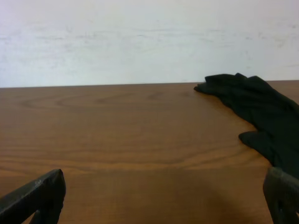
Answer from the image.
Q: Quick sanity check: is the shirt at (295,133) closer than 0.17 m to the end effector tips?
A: no
